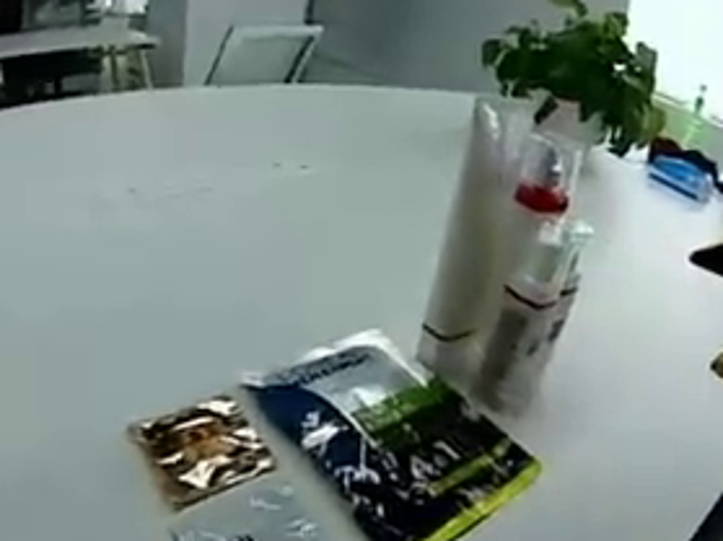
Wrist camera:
Let me know the depth of point (633, 81).
898 mm.

Tell me the distance from the camera to point (161, 22).
2745 mm.

How much is the distance from point (633, 81) to point (229, 386)?
935 mm.

Of the two, point (402, 81) and point (467, 474), which one is farther back?
Point (402, 81).

depth from camera for point (229, 386)
325 mm.

Work out how far point (467, 474) is from point (402, 81).
3246 mm.

